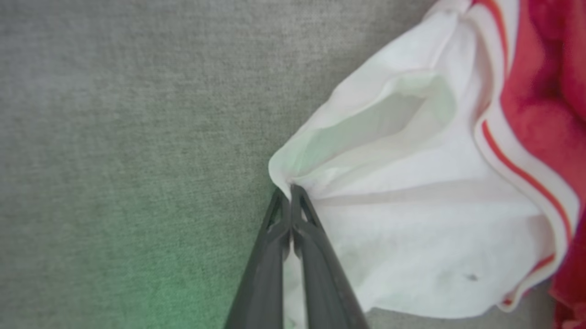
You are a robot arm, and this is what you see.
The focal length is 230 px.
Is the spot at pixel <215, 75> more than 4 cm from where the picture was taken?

Yep

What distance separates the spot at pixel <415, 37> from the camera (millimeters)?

92 mm

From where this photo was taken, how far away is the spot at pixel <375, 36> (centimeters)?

9.8 cm

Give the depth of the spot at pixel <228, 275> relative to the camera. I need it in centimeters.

9.6 cm

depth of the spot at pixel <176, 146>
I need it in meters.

0.088 m

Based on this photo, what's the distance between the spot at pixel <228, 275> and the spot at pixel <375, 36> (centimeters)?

12.2 cm

